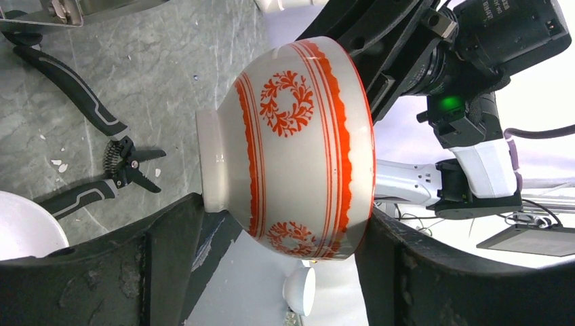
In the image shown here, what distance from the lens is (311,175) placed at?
0.104 metres

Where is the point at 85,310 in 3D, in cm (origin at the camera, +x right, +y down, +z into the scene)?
(-4.4, 3.2, 6.3)

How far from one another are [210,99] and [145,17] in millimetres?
143

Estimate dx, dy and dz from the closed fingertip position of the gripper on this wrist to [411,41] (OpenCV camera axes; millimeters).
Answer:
(85, -95, 35)

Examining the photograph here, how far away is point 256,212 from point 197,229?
4.1 cm

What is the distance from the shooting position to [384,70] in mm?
193

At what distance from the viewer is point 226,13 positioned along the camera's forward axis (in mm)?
485

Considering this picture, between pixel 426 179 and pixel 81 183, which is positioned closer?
pixel 81 183

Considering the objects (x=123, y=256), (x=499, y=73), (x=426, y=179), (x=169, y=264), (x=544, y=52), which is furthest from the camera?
(x=426, y=179)

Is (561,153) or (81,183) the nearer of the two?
(81,183)

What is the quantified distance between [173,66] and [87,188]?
18.5cm

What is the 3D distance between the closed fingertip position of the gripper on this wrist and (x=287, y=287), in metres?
0.663

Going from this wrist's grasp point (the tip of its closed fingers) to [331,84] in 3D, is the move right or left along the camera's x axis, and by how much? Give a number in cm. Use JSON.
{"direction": "right", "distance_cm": 2.2}

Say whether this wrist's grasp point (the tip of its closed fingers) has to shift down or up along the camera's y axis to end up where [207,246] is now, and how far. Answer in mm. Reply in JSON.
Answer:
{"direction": "down", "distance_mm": 102}

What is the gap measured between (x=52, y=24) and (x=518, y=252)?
981mm

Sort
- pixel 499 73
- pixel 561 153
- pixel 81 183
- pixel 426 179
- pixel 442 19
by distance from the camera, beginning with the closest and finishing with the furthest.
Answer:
pixel 442 19 → pixel 499 73 → pixel 81 183 → pixel 426 179 → pixel 561 153

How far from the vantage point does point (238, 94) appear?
120 mm

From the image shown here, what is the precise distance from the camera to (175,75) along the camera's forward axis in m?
0.368

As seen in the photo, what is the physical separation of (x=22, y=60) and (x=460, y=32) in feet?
1.067

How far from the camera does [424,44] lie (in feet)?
0.590

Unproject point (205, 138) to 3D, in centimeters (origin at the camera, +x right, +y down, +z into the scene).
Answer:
(-3.3, -1.1, 11.9)

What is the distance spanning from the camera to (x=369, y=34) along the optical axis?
0.169m

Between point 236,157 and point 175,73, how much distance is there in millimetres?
303

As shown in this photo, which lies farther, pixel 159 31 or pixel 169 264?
pixel 159 31

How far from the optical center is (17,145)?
21.0 cm

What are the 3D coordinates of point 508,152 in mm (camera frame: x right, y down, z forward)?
(278, -15, 362)

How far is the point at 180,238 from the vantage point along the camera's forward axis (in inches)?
4.61
